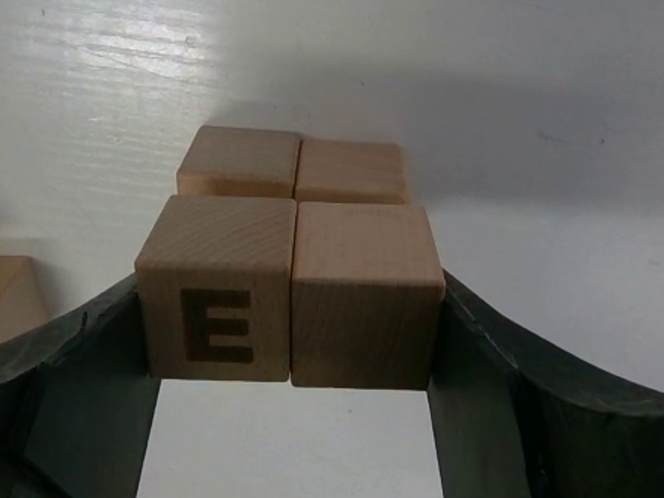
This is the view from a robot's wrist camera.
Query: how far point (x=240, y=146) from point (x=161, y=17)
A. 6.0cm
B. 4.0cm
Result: B.
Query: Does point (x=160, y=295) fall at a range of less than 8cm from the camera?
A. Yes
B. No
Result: B.
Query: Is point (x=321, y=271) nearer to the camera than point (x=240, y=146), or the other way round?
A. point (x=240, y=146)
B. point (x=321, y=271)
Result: B.
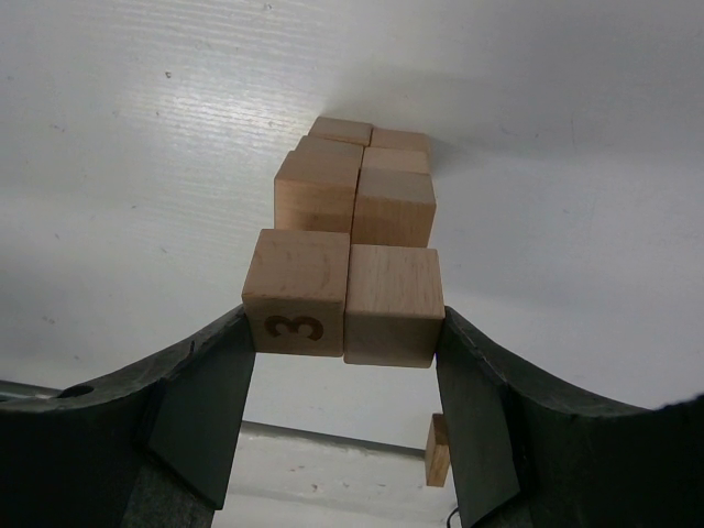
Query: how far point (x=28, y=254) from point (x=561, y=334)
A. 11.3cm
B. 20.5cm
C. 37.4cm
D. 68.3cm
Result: C.
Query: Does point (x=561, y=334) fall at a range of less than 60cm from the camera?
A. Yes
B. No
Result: A.
